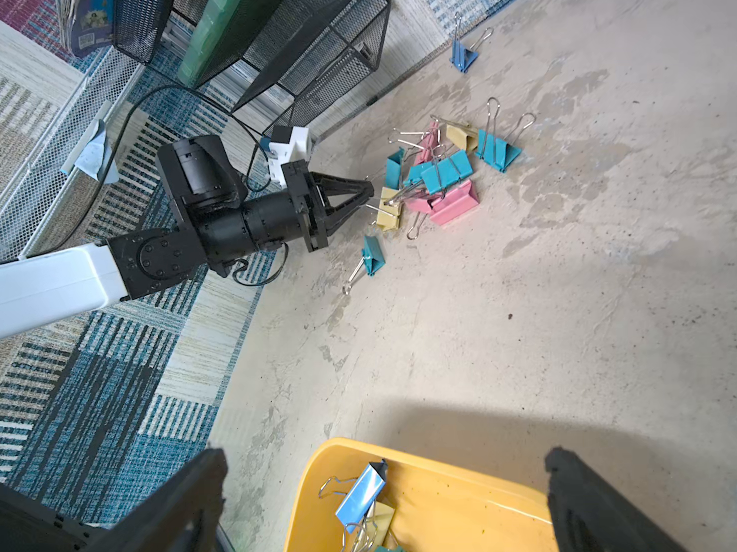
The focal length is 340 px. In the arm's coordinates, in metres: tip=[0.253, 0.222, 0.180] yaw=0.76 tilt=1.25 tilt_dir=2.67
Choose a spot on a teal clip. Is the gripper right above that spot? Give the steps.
Teal clip: pixel (392, 174)
Spot straight below the gripper: (599, 515)
Offset right in the picture: about -0.121 m
Offset up in the picture: about 0.359 m
Picture right, in the arm's axes = (cos(yaw), sin(yaw)) = (cos(0.76), sin(0.76)) = (0.725, 0.689)
Picture up, in the arm's axes = (-sin(yaw), cos(yaw)) = (-0.689, 0.725)
Move = offset right * picture right + offset up * picture up = -0.121 * (0.725, 0.689) + 0.359 * (-0.689, 0.725) = (-0.335, 0.177) m
Target = tip + move = (0.253, 0.222) + (-0.335, 0.177) = (-0.082, 0.399) m
Distance to move = sqrt((-0.335)^2 + 0.177^2) = 0.379 m
Lined up (within 0.02 m)? 0.379 >= 0.02, so no
